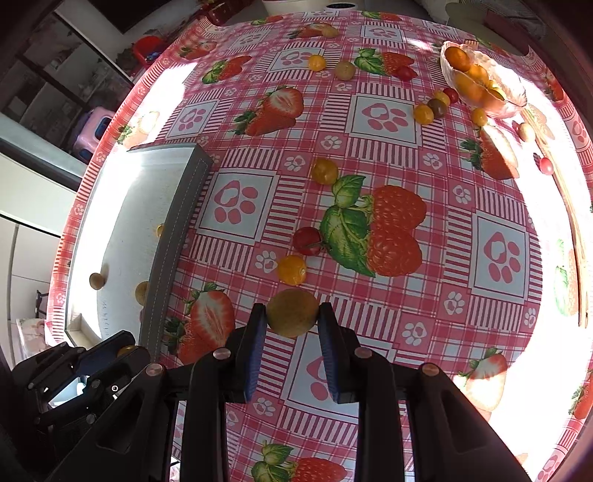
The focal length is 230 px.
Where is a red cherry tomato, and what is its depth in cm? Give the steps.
Position in the image: (307, 241)
Endpoints: (292, 241), (322, 241)
Apparent size = 322 - 292 = 30 px
Physical size ≈ 2.2 cm
Distance from the camera = focal length × physical size / apparent size = 230 × 2.2 / 30 = 16.9 cm
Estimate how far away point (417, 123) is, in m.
0.178
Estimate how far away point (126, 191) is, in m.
0.256
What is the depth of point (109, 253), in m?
0.240
